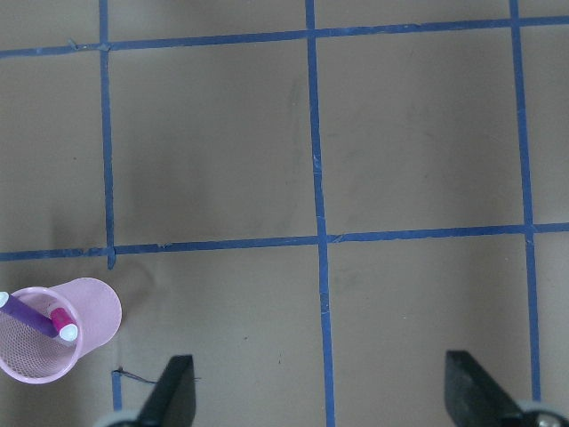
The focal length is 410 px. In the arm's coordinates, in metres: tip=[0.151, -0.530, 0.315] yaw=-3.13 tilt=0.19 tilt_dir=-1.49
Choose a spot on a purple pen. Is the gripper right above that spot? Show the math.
Purple pen: at (11, 306)
Going straight down, the gripper lands at: (302, 283)
Error right in the image: about -0.252 m
Error up in the image: about -0.002 m
Image right, in the arm's axes = (cos(yaw), sin(yaw)) = (cos(-3.13), sin(-3.13)) = (-1.000, -0.012)
Image up, in the arm's axes = (-sin(yaw), cos(yaw)) = (0.012, -1.000)
Move = error right * image right + error up * image up = -0.252 * (-1.000, -0.012) + (-0.002) * (0.012, -1.000) = (0.252, 0.005) m
Goal = tip + move = (0.151, -0.530) + (0.252, 0.005) = (0.403, -0.525) m
Distance to move = sqrt(0.252^2 + 0.005^2) = 0.252 m
Lined up (within 0.02 m)? 0.252 >= 0.02, so no
